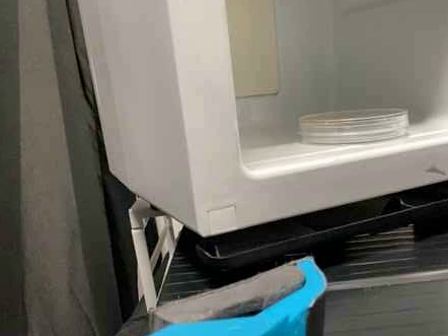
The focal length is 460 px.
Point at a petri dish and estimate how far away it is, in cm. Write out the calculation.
Position in the image: (354, 125)
Opposite edges: (299, 131), (408, 123)
Apparent size = sqrt((408 - 299)**2 + (131 - 123)**2) = 109 px
Physical size ~ 9.4 cm
Distance = focal length * physical size / apparent size = 460 * 9.4 / 109 = 39.7 cm
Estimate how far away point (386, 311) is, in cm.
25.6
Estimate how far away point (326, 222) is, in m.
0.346
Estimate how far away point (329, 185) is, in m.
0.335
